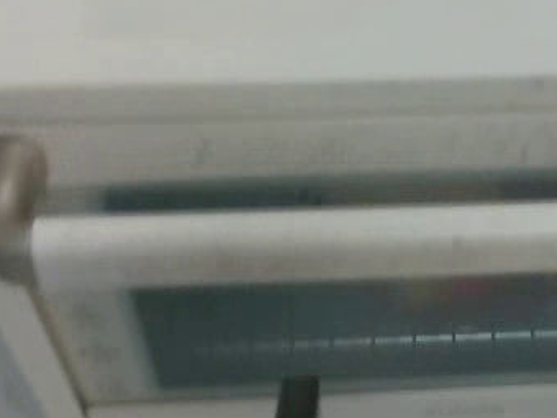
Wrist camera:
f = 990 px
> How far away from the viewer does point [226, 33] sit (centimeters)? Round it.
From where the picture was taken, point [226, 33] is about 34 cm away.
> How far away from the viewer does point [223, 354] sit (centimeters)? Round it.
From where the picture was taken, point [223, 354] is about 49 cm away.
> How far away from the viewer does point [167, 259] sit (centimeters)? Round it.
From where the picture was taken, point [167, 259] is about 31 cm away.
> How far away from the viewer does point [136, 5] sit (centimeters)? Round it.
From where the picture was taken, point [136, 5] is about 35 cm away.
